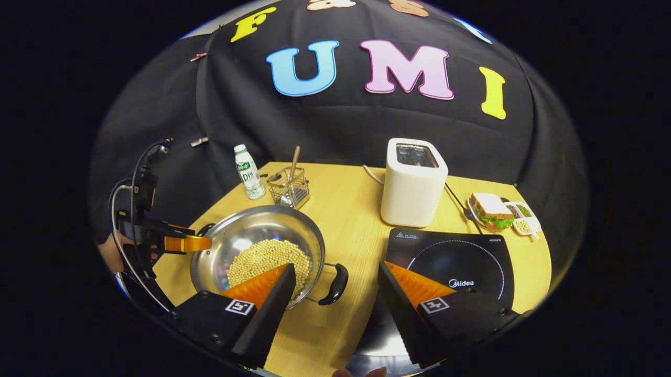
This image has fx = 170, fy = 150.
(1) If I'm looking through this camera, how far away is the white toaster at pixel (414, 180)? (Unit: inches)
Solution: 11.6 inches
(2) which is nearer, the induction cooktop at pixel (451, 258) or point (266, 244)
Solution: the induction cooktop at pixel (451, 258)
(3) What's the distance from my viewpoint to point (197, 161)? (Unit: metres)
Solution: 0.682 metres
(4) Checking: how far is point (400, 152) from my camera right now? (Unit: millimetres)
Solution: 388 millimetres
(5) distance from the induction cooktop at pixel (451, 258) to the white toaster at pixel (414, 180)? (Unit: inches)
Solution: 7.0 inches
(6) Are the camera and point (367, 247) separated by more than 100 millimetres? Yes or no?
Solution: yes
